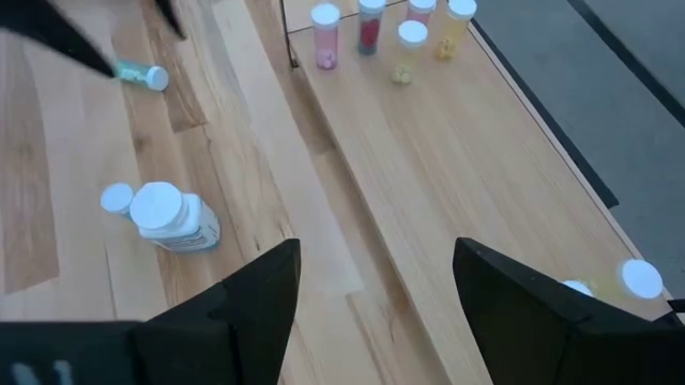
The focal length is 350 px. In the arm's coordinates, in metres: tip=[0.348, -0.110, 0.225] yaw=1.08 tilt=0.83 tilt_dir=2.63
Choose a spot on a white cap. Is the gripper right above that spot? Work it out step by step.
White cap: at (640, 277)
Spot straight below the gripper: (356, 330)
Error right in the picture ≈ 0.192 m
Error up in the picture ≈ 0.023 m
Picture right, in the arm's axes = (cos(yaw), sin(yaw)) = (cos(1.08), sin(1.08)) = (0.471, 0.882)
Picture up, in the arm's axes = (-sin(yaw), cos(yaw)) = (-0.882, 0.471)
Move = error right · picture right + error up · picture up = 0.192 · (0.471, 0.882) + 0.023 · (-0.882, 0.471) = (0.070, 0.180) m
Goal = tip + move = (0.348, -0.110) + (0.070, 0.180) = (0.418, 0.070) m
Length of the move = √(0.070² + 0.180²) = 0.193 m
Lined up (within 0.02 m)? 0.193 ≥ 0.02, so no
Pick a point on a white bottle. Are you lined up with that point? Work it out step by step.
White bottle: at (174, 218)
Spot straight below the gripper: (356, 330)
Error right in the picture ≈ -0.141 m
Error up in the picture ≈ 0.071 m
Picture right, in the arm's axes = (cos(yaw), sin(yaw)) = (cos(1.08), sin(1.08)) = (0.471, 0.882)
Picture up, in the arm's axes = (-sin(yaw), cos(yaw)) = (-0.882, 0.471)
Move = error right · picture right + error up · picture up = -0.141 · (0.471, 0.882) + 0.071 · (-0.882, 0.471) = (-0.129, -0.091) m
Goal = tip + move = (0.348, -0.110) + (-0.129, -0.091) = (0.219, -0.201) m
Length of the move = √((-0.129)² + (-0.091)²) = 0.158 m
Lined up (within 0.02 m)? 0.158 ≥ 0.02, so no
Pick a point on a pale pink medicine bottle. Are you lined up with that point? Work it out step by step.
Pale pink medicine bottle: at (322, 22)
Spot straight below the gripper: (356, 330)
Error right in the picture ≈ -0.032 m
Error up in the picture ≈ 0.249 m
Picture right, in the arm's axes = (cos(yaw), sin(yaw)) = (cos(1.08), sin(1.08)) = (0.471, 0.882)
Picture up, in the arm's axes = (-sin(yaw), cos(yaw)) = (-0.882, 0.471)
Move = error right · picture right + error up · picture up = -0.032 · (0.471, 0.882) + 0.249 · (-0.882, 0.471) = (-0.235, 0.089) m
Goal = tip + move = (0.348, -0.110) + (-0.235, 0.089) = (0.113, -0.021) m
Length of the move = √((-0.235)² + 0.089²) = 0.251 m
Lined up (within 0.02 m)? 0.251 ≥ 0.02, so no
